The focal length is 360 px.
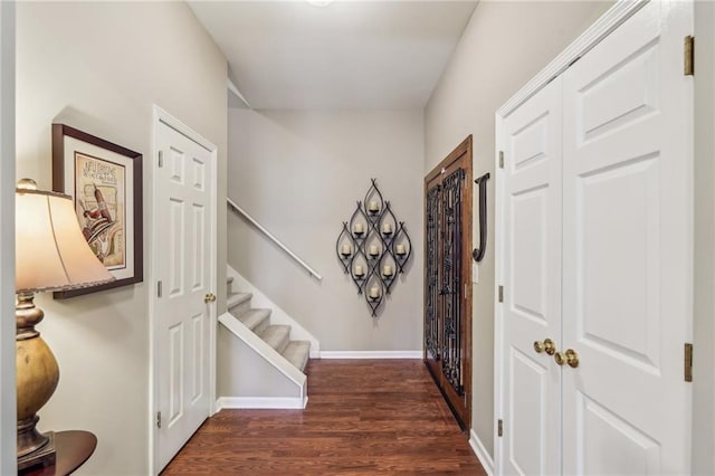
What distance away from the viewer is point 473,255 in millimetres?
2277

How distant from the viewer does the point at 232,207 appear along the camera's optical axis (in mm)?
4031

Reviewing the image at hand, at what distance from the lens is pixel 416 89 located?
351 centimetres

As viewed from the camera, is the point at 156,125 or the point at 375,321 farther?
the point at 375,321

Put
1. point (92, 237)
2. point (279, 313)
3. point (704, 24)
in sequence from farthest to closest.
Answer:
point (279, 313) > point (92, 237) > point (704, 24)

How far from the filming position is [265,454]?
2238 millimetres

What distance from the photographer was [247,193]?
411cm

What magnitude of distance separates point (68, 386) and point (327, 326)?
2.87m

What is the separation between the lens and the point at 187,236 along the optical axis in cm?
236

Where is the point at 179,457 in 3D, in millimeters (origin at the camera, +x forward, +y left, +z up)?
(2195, 1086, -1338)

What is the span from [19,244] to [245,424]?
7.08 ft

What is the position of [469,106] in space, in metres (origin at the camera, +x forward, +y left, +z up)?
(2.41, -0.75, 0.88)

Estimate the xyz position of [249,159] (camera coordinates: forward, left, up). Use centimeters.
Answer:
(411, 123, 90)

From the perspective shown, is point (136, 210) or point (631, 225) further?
point (136, 210)

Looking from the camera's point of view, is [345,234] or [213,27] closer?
[213,27]

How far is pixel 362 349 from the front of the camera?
161 inches

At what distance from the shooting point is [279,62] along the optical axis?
2934mm

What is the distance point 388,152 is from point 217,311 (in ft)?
8.16

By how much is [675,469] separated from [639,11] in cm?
120

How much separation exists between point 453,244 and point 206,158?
197 centimetres

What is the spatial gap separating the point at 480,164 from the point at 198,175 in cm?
189

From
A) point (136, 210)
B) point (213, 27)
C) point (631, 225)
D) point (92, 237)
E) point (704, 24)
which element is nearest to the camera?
point (704, 24)

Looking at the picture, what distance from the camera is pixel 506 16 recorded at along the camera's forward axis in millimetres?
1818
